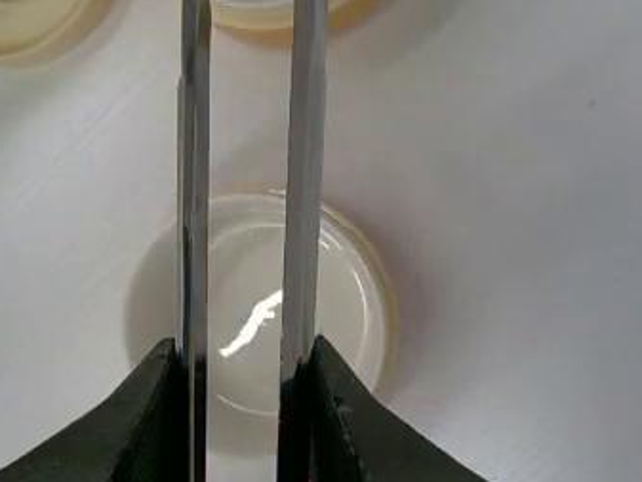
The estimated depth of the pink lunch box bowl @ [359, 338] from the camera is 32.8 centimetres.
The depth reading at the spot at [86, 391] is 36.0 centimetres.
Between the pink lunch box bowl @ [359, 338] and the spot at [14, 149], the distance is 19.6 centimetres.
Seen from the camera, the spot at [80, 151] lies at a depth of 36.1 centimetres.
